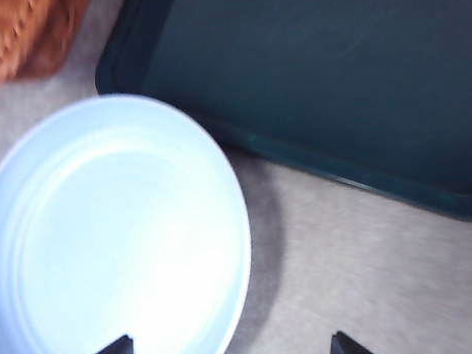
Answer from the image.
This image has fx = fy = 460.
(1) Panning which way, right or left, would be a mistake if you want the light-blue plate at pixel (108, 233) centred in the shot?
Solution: Right.
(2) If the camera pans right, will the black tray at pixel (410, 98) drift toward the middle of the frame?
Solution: Yes.
